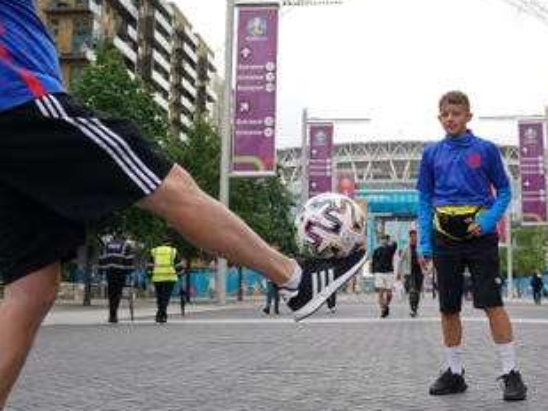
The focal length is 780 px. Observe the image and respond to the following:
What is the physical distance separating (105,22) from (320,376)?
66624 millimetres

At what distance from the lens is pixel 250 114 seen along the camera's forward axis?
75.2 feet

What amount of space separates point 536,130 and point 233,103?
18330 millimetres

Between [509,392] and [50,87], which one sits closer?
[50,87]

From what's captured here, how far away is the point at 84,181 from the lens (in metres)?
2.63

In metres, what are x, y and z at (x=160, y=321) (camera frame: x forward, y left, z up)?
(15.77, 2.26, -2.30)

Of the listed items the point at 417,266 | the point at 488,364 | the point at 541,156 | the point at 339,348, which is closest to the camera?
the point at 488,364

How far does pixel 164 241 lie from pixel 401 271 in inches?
458

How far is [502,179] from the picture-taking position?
218 inches

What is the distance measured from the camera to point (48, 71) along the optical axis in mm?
2763

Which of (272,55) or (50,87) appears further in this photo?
(272,55)

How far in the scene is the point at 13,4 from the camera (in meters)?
2.78

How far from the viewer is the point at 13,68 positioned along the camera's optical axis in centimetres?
266

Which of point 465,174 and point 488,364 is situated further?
point 488,364

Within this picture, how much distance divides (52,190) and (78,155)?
15cm

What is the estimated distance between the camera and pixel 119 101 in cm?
2741

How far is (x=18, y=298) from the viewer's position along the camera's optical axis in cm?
290

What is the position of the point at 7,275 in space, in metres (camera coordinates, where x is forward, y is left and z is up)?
(2.91, 0.98, -0.26)

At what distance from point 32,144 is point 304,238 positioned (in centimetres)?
177

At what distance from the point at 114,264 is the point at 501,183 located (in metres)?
11.2

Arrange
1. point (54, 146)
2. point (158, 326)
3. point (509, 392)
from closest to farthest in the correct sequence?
1. point (54, 146)
2. point (509, 392)
3. point (158, 326)

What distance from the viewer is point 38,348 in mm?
9226

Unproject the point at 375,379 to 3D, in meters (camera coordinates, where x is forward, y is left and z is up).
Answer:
(6.13, -0.78, -1.35)
